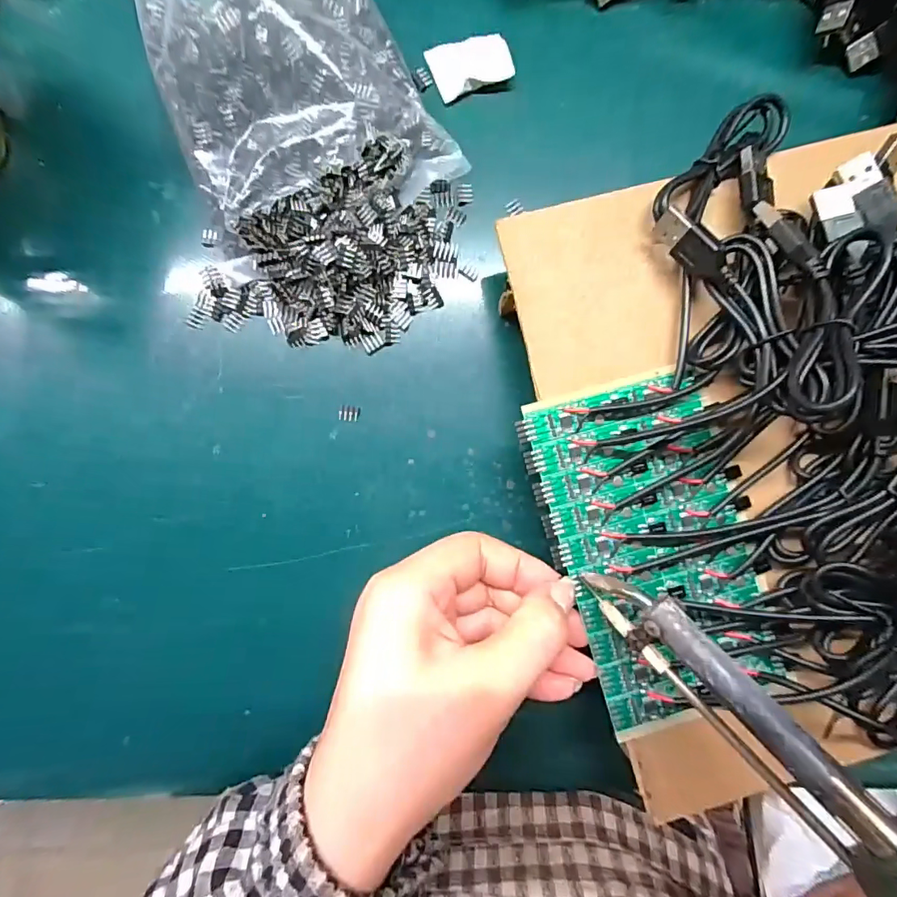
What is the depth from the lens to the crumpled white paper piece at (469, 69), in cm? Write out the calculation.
Edge pixels: (432, 79), (509, 49)
Physical size across the line of sight ≈ 4.2 cm
Apparent size = √((509 − 432)² + (79 − 49)²) = 83 px
Focal length ≈ 480 px
Depth = focal length × physical size ÷ apparent size = 480 × 4.2 ÷ 83 = 24.3 cm
